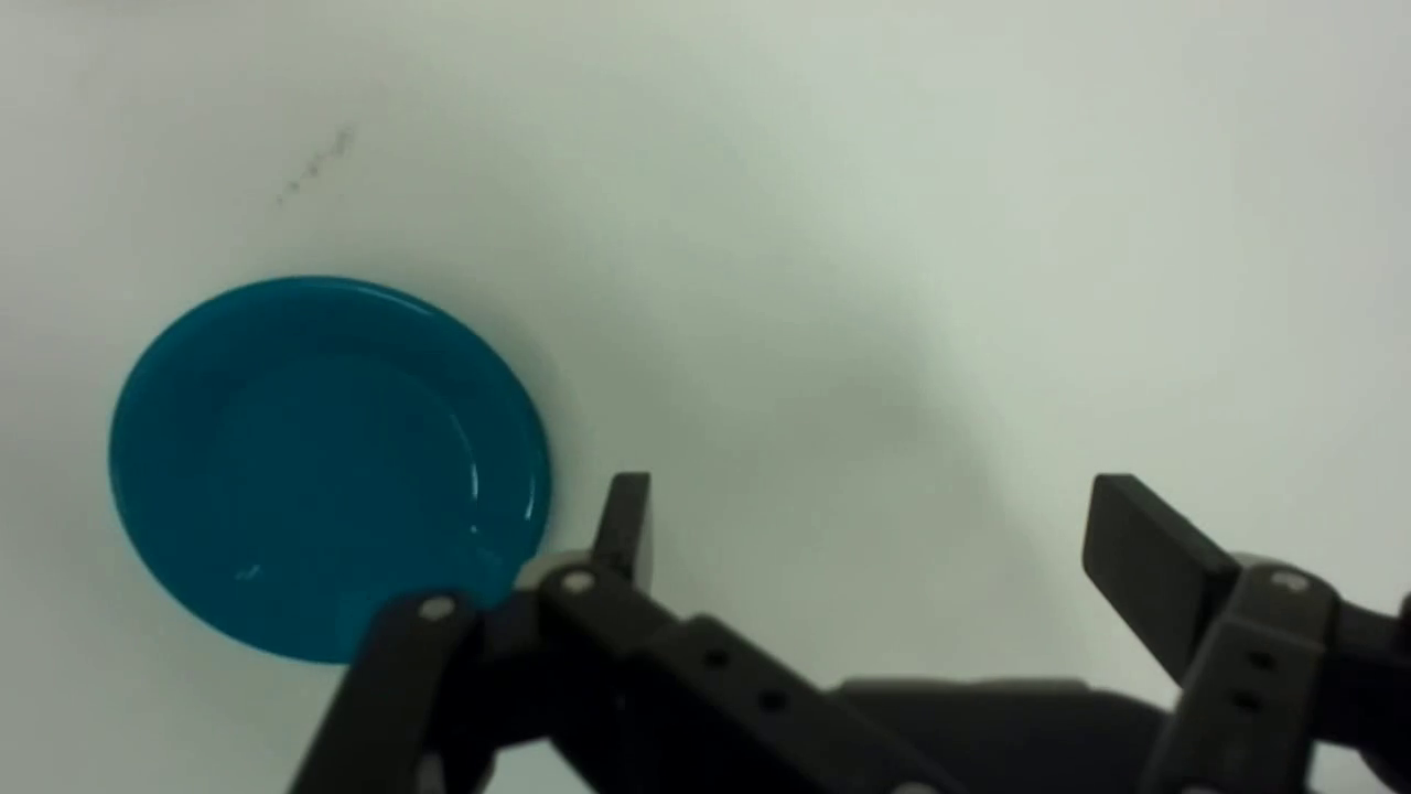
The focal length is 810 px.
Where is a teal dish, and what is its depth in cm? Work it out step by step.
Location: (331, 464)
Opposite edges: (131, 542), (519, 380)
Size in the image = √((519 − 131)² + (542 − 380)²) = 420 px
True size ≈ 9.9 cm
Distance = focal length × true size / size in the image = 810 × 9.9 / 420 = 19.1 cm
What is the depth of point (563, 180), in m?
0.182
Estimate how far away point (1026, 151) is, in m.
0.185
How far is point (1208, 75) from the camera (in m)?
0.182
